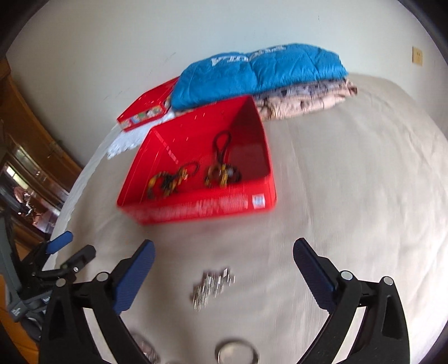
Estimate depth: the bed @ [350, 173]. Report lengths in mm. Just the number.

215

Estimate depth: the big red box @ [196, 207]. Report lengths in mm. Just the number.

226

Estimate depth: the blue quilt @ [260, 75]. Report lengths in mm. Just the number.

322

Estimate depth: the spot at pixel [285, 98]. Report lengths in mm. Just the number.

328

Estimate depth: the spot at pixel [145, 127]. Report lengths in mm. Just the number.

486

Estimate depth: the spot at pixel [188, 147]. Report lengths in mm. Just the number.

382

